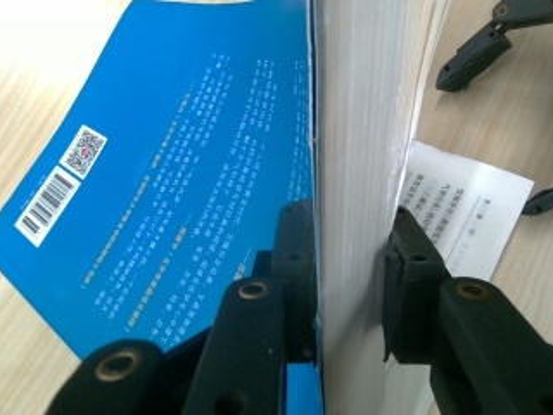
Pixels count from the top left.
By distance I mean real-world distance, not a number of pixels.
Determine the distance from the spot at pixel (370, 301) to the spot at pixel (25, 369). 23.6 cm
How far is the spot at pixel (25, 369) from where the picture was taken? 23.5 cm
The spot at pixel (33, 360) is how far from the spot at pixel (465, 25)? 33.9 cm
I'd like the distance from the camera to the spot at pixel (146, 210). 23.7 cm
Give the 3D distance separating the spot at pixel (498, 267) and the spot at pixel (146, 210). 20.8 cm
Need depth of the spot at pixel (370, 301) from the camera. 9.2 cm
